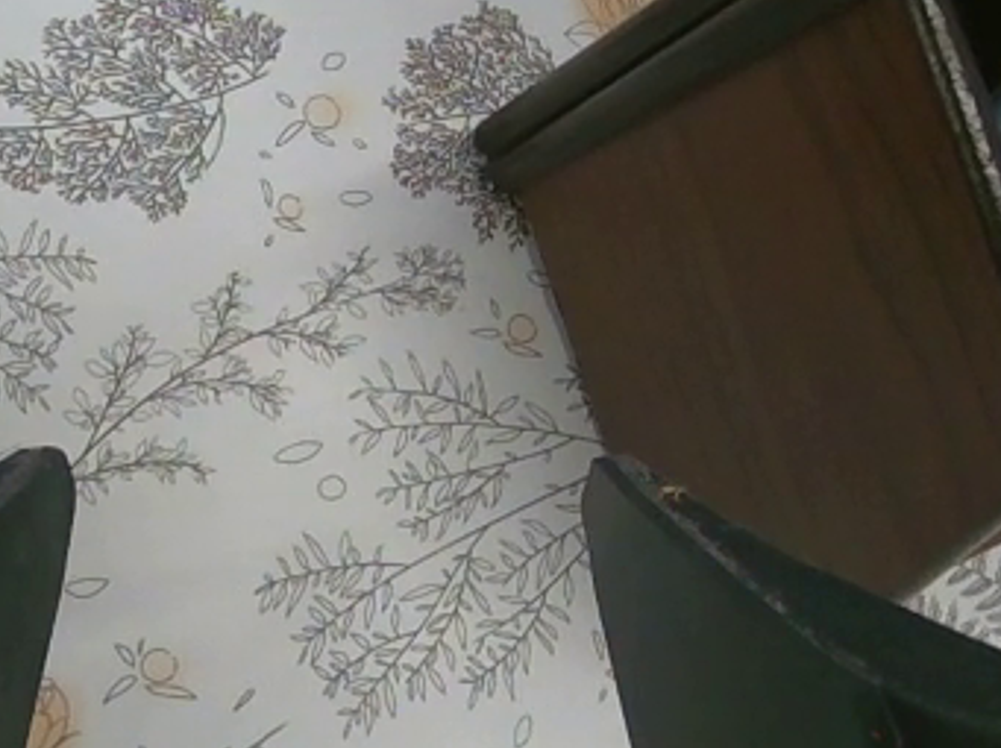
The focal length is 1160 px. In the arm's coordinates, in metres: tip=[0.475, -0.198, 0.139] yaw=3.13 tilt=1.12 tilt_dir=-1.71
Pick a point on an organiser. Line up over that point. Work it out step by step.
Organiser: pixel (817, 324)
Spot straight below the gripper: (193, 530)
Gap right in the image: about 0.092 m
Gap up in the image: about 0.032 m
Image right, in the arm's axes = (cos(yaw), sin(yaw)) = (cos(3.13), sin(3.13)) = (-1.000, 0.012)
Image up, in the arm's axes = (-sin(yaw), cos(yaw)) = (-0.012, -1.000)
Move = gap right * image right + gap up * image up = 0.092 * (-1.000, 0.012) + 0.032 * (-0.012, -1.000) = (-0.092, -0.031) m
New position = tip + move = (0.475, -0.198) + (-0.092, -0.031) = (0.383, -0.229) m
Length of the move = sqrt((-0.092)^2 + (-0.031)^2) = 0.097 m
Lined up to begin with (within 0.02 m)? 0.097 >= 0.02, so no
